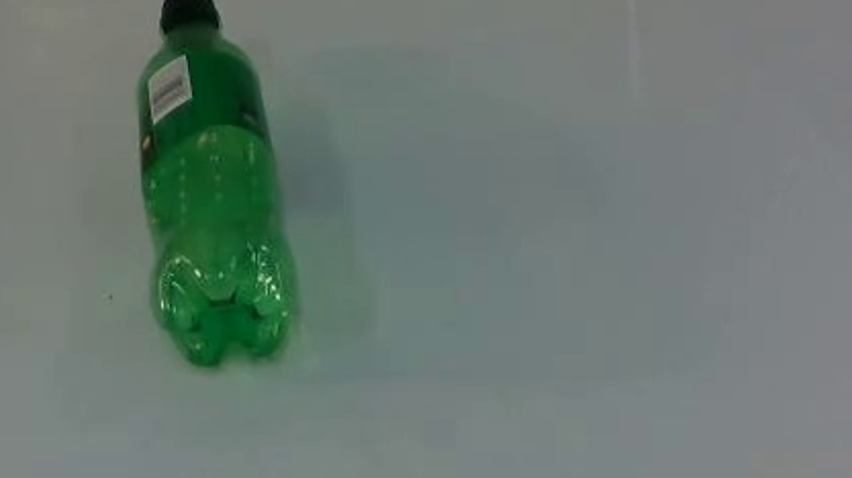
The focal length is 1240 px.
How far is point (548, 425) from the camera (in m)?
0.501
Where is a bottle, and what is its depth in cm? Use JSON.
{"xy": [225, 274], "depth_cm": 50.7}
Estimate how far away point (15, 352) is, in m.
0.556
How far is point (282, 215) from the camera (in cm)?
60.1
